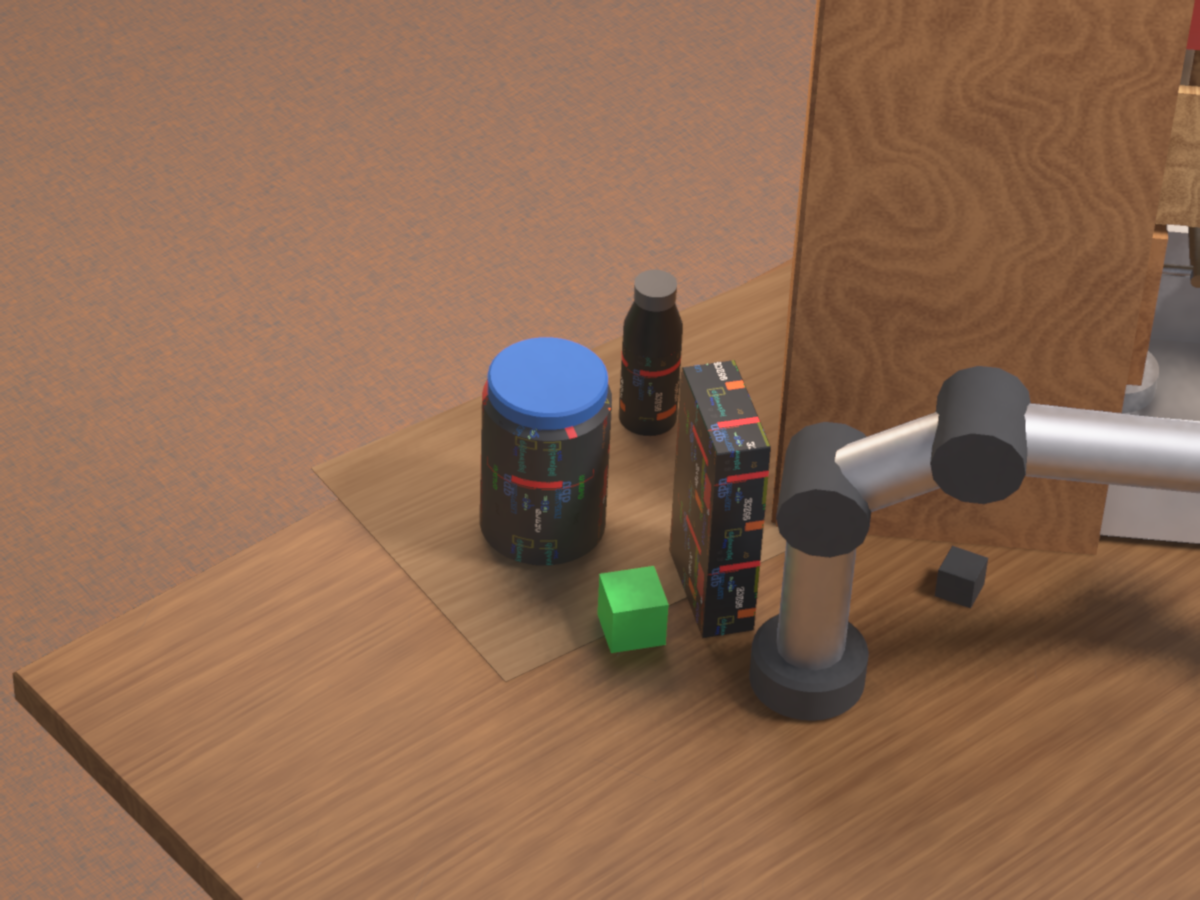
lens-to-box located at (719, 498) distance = 2.41 m
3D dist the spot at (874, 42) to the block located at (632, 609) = 0.42 m
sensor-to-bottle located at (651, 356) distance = 2.59 m
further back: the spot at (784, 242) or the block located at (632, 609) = the spot at (784, 242)
